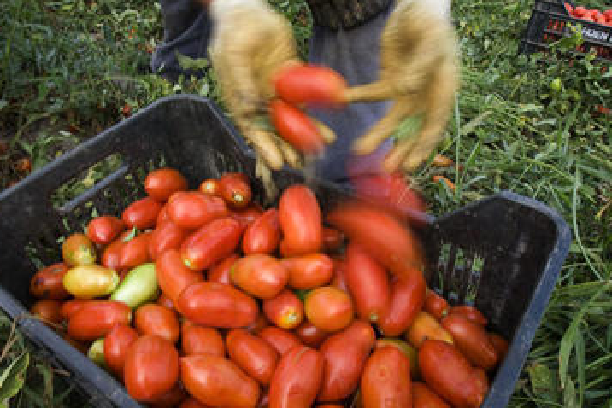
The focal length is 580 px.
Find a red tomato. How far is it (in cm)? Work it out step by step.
Location: (378, 236)
Edge pixels: (335, 209), (421, 263)
Span in pixels = √((421 - 335)² + (263 - 209)²) = 102 px
True span ≈ 9.8 cm
Depth = focal length · true span / span in pixels = 580 · 9.8 / 102 = 55.7 cm
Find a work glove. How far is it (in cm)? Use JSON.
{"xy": [414, 75], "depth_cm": 56.4}
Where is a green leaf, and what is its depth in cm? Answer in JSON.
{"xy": [2, 396], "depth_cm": 48.1}
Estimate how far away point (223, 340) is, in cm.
54.6
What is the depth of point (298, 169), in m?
0.619
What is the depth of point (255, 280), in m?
0.550
